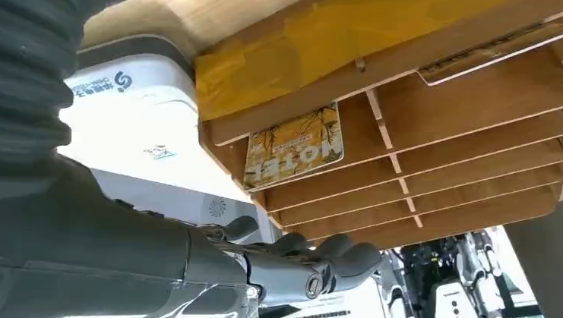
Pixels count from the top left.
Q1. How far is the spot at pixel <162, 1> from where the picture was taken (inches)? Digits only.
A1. 7.2

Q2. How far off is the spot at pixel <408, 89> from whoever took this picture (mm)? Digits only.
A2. 209

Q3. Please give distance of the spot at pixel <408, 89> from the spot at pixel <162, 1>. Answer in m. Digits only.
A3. 0.156

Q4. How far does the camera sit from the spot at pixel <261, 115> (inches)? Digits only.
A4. 7.5

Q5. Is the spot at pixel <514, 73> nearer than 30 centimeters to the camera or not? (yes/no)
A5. Yes

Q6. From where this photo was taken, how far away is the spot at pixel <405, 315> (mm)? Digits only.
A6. 1869

